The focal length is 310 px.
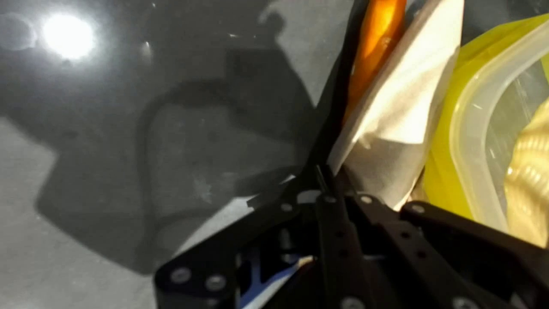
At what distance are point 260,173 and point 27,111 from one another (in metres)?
0.12

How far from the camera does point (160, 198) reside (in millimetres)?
179

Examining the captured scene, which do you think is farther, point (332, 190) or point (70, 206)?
point (70, 206)

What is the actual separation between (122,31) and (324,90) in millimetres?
110

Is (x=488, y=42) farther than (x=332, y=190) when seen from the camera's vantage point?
Yes

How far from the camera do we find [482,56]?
162mm

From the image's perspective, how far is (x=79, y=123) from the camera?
0.16 metres

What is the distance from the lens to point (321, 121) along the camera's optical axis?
18.9 centimetres

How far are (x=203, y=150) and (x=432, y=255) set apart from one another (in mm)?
126

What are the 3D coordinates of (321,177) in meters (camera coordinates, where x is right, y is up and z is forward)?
(0.022, -0.011, 0.150)

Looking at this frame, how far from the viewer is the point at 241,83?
0.17 m

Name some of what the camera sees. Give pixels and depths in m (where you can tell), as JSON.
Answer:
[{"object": "brown paper", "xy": [403, 99]}, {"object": "carrot", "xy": [380, 43], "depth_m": 0.161}]

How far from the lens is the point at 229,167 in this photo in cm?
18.3

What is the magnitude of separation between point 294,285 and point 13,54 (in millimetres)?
163

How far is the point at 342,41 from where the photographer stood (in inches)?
7.05

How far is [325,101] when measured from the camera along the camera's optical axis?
0.19 m

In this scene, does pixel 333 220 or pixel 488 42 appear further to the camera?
pixel 488 42

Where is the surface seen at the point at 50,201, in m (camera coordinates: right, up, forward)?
(-0.118, -0.024, 0.166)
